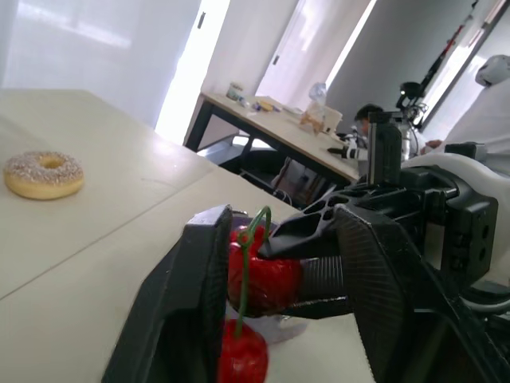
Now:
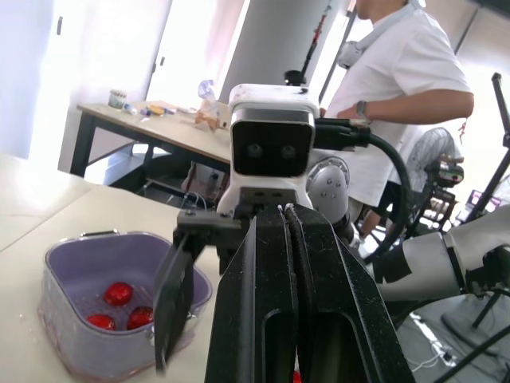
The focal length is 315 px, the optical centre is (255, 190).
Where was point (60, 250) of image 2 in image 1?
hidden
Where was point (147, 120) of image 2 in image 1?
[257, 114]
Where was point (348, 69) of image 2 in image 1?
[489, 86]
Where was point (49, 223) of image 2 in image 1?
[181, 193]
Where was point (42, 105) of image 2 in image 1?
[173, 89]
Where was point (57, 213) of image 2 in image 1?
[187, 186]
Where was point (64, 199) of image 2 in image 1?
[192, 174]
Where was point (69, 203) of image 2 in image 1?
[196, 180]
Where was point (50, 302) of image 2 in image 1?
hidden
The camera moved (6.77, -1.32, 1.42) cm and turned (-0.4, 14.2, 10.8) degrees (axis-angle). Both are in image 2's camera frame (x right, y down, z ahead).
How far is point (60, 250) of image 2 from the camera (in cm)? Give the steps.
In image 1: hidden, so can't triangulate
Depth by eye ≈ 32.7 cm
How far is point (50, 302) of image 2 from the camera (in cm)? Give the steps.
In image 1: hidden, so can't triangulate
Depth by eye ≈ 28.9 cm
